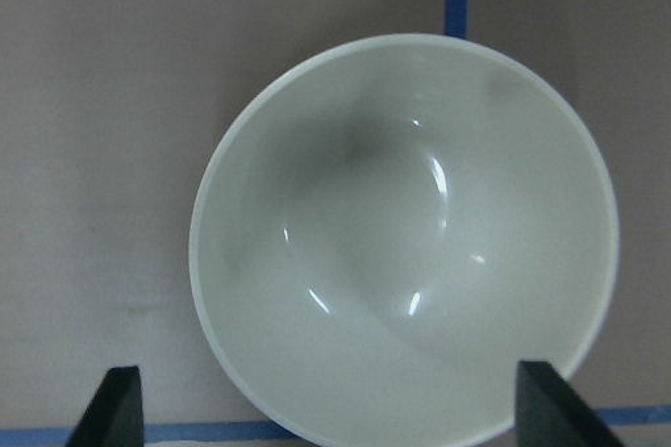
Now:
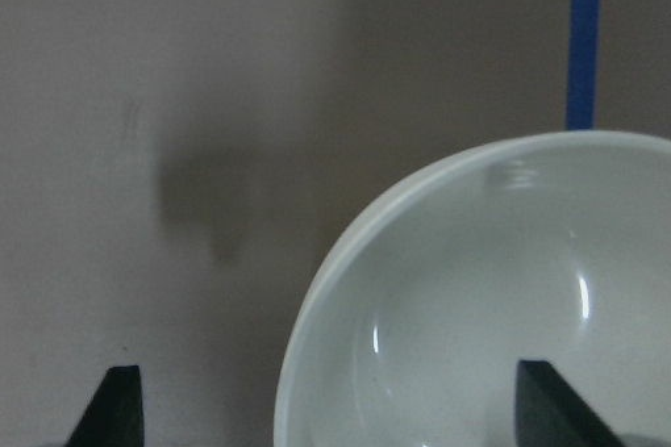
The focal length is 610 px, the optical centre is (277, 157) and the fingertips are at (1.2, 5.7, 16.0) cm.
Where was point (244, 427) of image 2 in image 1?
[186, 294]
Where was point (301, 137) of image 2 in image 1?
[232, 59]
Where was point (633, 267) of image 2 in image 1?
[488, 166]
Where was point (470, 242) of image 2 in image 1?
[361, 145]
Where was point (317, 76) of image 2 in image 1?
[245, 12]
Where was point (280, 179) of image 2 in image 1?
[217, 93]
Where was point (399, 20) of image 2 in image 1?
out of view
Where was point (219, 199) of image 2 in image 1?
[170, 108]
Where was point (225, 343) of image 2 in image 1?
[173, 225]
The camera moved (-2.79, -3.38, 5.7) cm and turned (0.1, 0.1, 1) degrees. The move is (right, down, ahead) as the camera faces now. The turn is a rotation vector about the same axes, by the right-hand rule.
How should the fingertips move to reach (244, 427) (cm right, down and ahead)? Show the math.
In image 1: (186, 294)
Lens distortion: small
Corrected for the turn = (186, 294) rotated by (-0.1, -0.1, -1) degrees = (187, 297)
Shift in y = 297 − 427 = -130 px
Pixels from centre = 297 − 157 = 140 px
Depth = (focal length × move down − pixels from centre × move ahead) ÷ shift = (610 × (-3.38) − 140 × 5.7) ÷ (-130) = (-2061.8 − 798) ÷ (-130) = -2859.8 ÷ (-130) = 22.0 cm
Right of the camera = (x − centre x) × depth ÷ focal length = (244 − 277) × 22.0 ÷ 610 = -1.2 cm
Down from the camera = (y − centre y) × depth ÷ focal length = (427 − 157) × 22.0 ÷ 610 = 9.7 cm
From the fingertips = (right, down, depth) − fingertips = (-1.2, 9.7, 22.0) − (1.2, 5.7, 16.0) = (-2.4, 4.0, 6.0) cm
Between the fingers? no
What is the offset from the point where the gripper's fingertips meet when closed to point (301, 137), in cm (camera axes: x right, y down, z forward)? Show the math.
In image 1: (232, 59)
Lens distortion: small
Corrected for the turn = (232, 59) rotated by (-0.1, -0.1, -1) degrees = (229, 61)
Shift in y = 61 − 137 = -76 px
Pixels from centre = 61 − 157 = -96 px
Depth = (focal length × move down − pixels from centre × move ahead) ÷ shift = (610 × (-3.38) − (-96) × 5.7) ÷ (-76) = (-2061.8 − (-547.2)) ÷ (-76) = -1514.6 ÷ (-76) = 19.9 cm
Right of the camera = (x − centre x) × depth ÷ focal length = (301 − 277) × 19.9 ÷ 610 = 0.8 cm
Down from the camera = (y − centre y) × depth ÷ focal length = (137 − 157) × 19.9 ÷ 610 = -0.7 cm
From the fingertips = (right, down, depth) − fingertips = (0.8, -0.7, 19.9) − (1.2, 5.7, 16.0) = (-0.4, -6.4, 3.9) cm
Between the fingers? no
